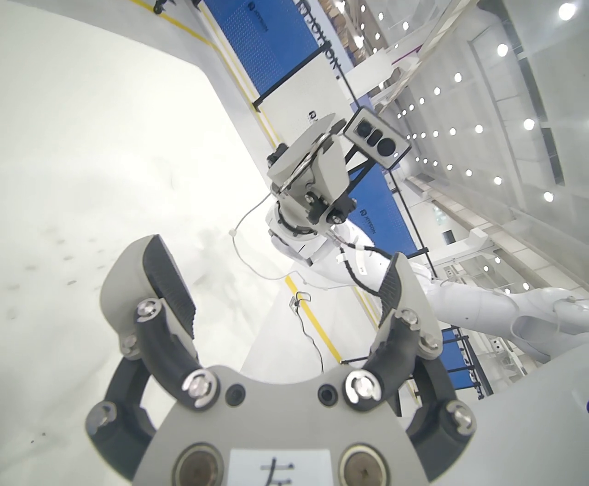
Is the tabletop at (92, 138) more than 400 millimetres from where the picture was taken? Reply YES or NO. NO
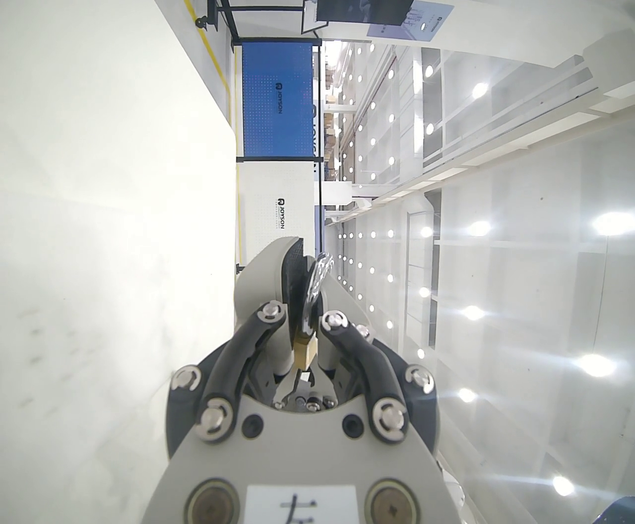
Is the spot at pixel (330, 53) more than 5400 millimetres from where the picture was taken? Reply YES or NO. YES
